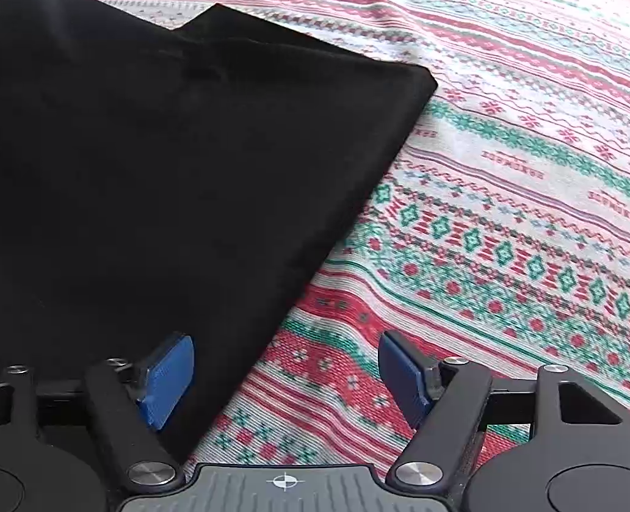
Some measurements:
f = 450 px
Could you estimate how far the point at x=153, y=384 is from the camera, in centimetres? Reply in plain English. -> About 9.1 centimetres.
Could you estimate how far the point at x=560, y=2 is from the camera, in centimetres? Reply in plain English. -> About 38.5 centimetres.
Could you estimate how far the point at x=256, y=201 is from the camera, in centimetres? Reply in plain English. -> About 22.1 centimetres.
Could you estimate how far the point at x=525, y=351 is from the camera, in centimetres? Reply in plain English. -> About 17.2 centimetres.
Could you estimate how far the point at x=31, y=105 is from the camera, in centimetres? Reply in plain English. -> About 27.9 centimetres.
